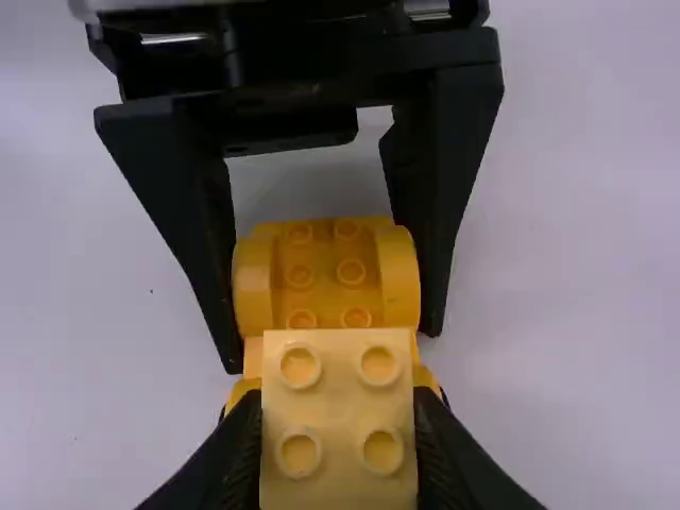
Q: What is the Euclidean distance from the gripper fingertips to the pale yellow block at pixel (x=340, y=420), in cm? No need to be exact. Tell me briefly.
A: 1 cm.
